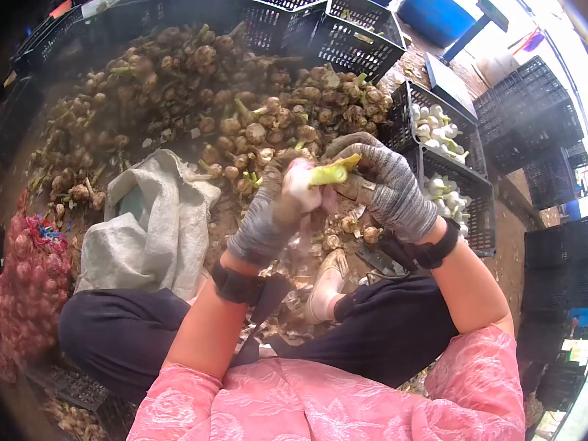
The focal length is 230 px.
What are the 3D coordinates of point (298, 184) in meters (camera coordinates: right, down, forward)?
(0.004, -0.037, 0.228)

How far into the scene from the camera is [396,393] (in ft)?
0.633

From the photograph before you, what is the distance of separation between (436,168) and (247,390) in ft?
2.673

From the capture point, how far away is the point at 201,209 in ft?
1.740

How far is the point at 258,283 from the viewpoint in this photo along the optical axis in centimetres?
26.1

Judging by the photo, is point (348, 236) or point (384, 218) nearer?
point (384, 218)

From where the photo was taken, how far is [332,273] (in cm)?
59.8

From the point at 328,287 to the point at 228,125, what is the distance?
527mm

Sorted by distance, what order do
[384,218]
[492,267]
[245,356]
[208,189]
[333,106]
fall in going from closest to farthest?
[384,218]
[245,356]
[208,189]
[333,106]
[492,267]

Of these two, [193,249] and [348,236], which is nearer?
[193,249]

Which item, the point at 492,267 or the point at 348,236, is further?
the point at 492,267

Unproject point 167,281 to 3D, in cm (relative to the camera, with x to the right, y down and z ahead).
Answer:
(-30.2, 14.0, 46.5)

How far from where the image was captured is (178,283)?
0.470 m

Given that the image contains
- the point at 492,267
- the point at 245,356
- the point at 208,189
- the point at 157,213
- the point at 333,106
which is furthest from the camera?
the point at 492,267

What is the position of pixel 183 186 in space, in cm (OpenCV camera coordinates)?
(-31.7, -10.0, 59.0)

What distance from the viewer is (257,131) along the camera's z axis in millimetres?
593

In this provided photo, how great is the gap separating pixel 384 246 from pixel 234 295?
0.651 ft

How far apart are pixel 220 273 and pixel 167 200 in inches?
13.38

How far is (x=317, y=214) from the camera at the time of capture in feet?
0.835

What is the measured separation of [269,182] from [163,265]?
37.9cm

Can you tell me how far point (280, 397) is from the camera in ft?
0.664

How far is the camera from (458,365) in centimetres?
18.5

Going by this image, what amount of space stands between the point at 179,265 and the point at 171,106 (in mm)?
489
